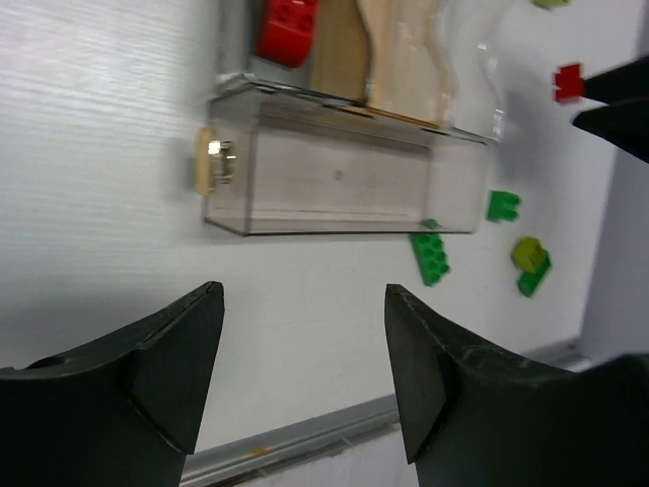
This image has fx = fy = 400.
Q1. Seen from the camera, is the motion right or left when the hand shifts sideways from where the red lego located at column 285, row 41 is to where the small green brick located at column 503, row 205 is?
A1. right

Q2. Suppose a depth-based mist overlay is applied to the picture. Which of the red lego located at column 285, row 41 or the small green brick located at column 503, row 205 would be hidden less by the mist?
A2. the red lego

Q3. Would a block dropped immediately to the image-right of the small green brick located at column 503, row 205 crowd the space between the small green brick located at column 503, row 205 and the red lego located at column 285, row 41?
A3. no

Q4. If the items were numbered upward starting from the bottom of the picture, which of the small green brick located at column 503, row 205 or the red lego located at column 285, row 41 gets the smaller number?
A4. the small green brick

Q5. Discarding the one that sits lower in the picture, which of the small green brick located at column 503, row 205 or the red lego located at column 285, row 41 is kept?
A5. the red lego

